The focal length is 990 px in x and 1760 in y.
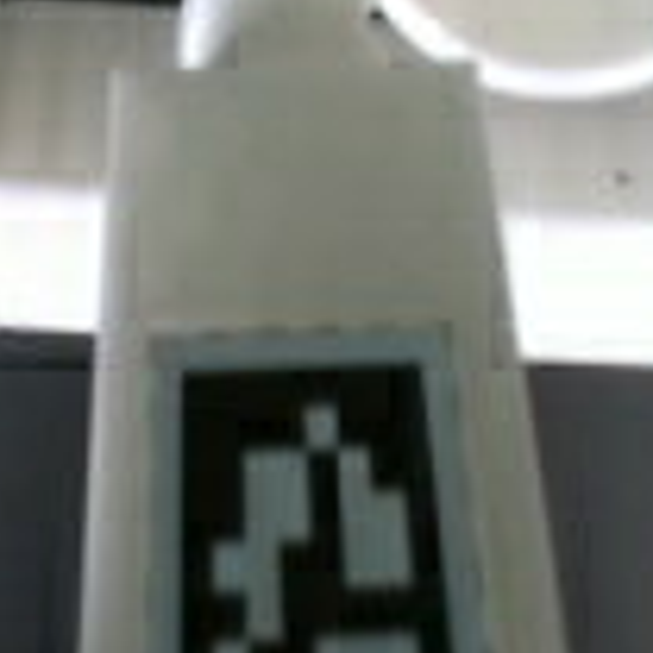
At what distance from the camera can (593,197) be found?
177 mm

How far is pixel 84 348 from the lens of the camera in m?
0.229

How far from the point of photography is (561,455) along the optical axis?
9.75 inches

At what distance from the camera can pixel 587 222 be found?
0.577 ft

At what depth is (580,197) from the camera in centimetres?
17.7

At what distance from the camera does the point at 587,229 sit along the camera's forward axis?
0.176m

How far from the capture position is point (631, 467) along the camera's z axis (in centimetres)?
25.0

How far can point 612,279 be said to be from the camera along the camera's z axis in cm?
18.1
